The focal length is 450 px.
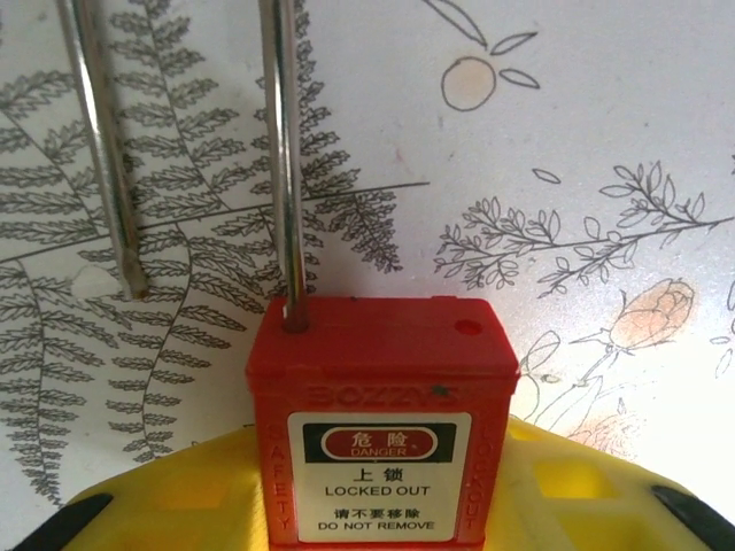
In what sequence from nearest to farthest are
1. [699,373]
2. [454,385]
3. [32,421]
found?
1. [454,385]
2. [32,421]
3. [699,373]

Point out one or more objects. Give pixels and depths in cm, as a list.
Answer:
- red padlock [378,379]: 6.1 cm

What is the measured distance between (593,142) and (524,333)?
39mm

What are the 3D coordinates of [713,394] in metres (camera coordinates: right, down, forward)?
(0.085, 0.029, 0.110)

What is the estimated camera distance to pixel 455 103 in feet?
0.227

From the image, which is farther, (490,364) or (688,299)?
(688,299)

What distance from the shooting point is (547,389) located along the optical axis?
100 mm

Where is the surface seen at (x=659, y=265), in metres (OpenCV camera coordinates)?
(0.058, -0.002, 0.090)

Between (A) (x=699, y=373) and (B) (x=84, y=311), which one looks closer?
(B) (x=84, y=311)

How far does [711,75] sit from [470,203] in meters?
0.045

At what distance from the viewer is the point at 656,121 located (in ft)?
0.248

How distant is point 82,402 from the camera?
8.3 centimetres

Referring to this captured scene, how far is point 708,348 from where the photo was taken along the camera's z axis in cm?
10.3

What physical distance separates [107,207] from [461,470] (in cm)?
6.7

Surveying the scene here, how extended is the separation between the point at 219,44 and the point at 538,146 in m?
0.051

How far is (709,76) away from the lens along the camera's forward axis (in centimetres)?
7.4

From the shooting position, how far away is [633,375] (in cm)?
10.3

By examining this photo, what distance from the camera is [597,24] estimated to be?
0.067 m
